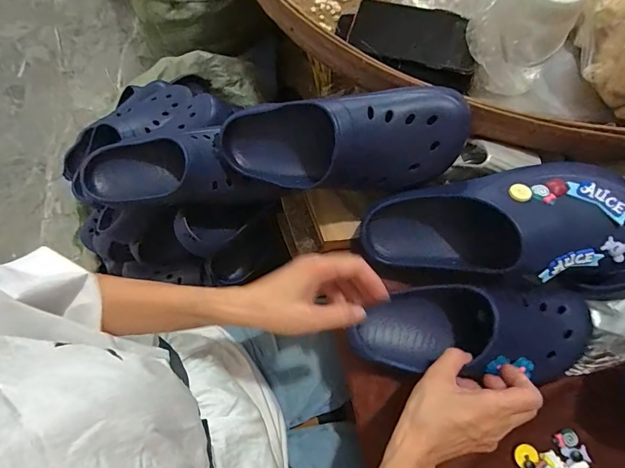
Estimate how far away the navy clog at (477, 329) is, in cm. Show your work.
Edges: (348, 332), (591, 337)
Real span ≈ 26.0 cm
Span in the image = √((591 − 348)² + (337 − 332)²) = 243 px
Focal length ≈ 390 px
Depth = focal length × real span / span in the image = 390 × 26.0 / 243 = 41.7 cm
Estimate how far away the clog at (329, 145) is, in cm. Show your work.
Edges: (224, 157), (470, 129)
Real span ≈ 27.5 cm
Span in the image = √((470 − 224)² + (157 − 129)²) = 248 px
Depth = focal length × real span / span in the image = 390 × 27.5 / 248 = 43.2 cm
